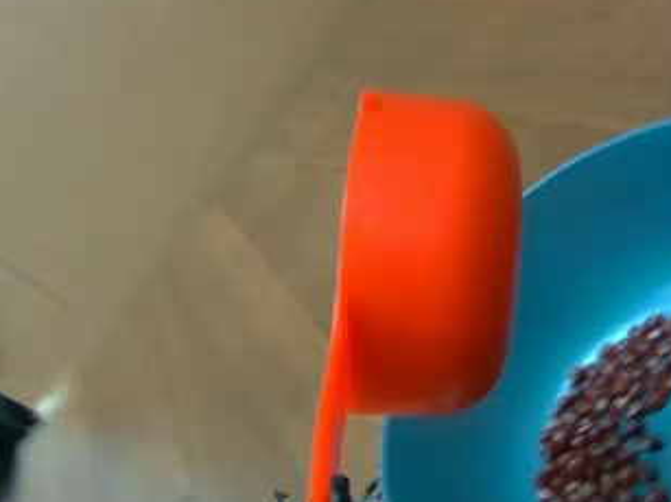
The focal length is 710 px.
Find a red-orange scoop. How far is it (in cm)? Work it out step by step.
Position in the image: (431, 199)
Edge pixels: (335, 309), (508, 331)
Span in the image = sqrt((508 - 335)^2 + (331 - 309)^2) = 174 px
Real span ≈ 3.0 cm
Depth = focal length * real span / span in the image = 710 * 3.0 / 174 = 12.2 cm
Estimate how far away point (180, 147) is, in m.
0.926
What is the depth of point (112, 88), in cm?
87.3
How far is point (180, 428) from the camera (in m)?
0.619
